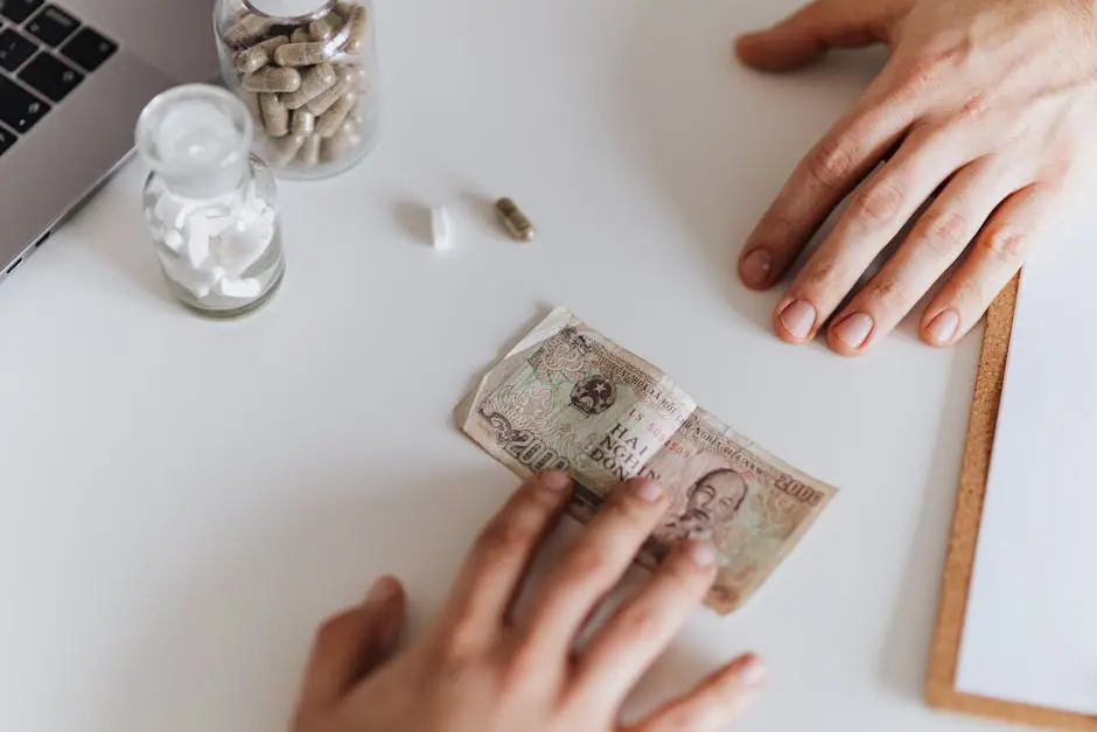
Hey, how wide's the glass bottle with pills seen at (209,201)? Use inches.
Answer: 1.9 in
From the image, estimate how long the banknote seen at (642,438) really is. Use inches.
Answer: 5.1 in
